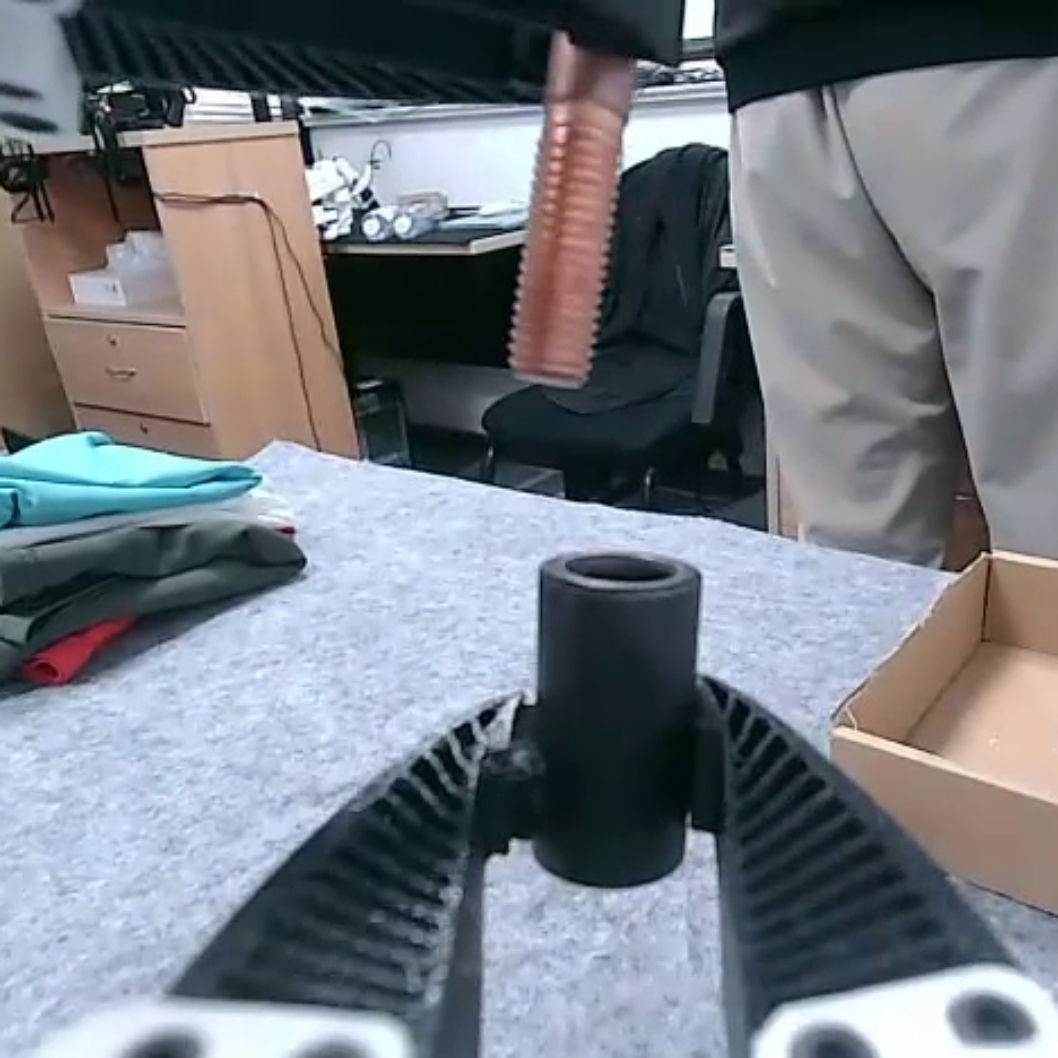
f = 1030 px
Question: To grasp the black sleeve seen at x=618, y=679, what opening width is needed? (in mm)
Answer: 19 millimetres

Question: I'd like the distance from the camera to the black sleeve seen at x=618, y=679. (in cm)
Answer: 11.6 centimetres

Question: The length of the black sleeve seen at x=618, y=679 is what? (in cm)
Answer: 3.9 centimetres

